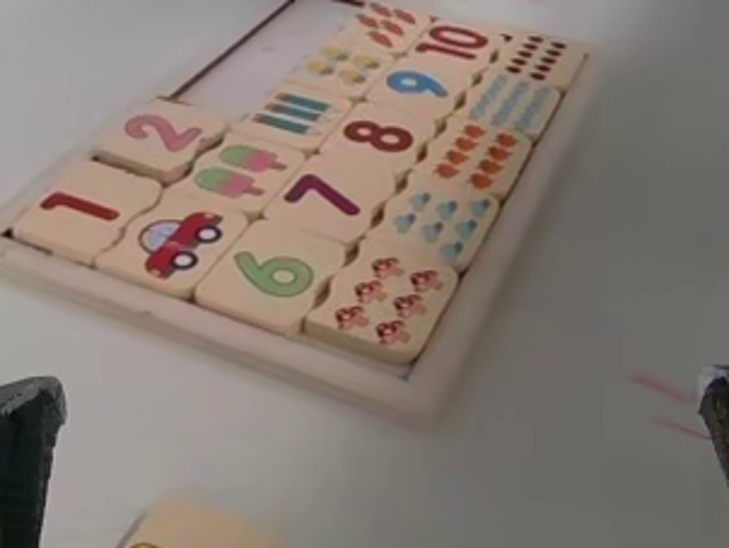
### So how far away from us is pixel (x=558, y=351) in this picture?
~228 mm

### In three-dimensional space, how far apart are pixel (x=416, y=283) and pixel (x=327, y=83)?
~104 mm

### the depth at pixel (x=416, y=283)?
~235 mm

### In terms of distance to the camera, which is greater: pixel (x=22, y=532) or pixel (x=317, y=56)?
Pixel (x=317, y=56)

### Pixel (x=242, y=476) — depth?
~190 mm

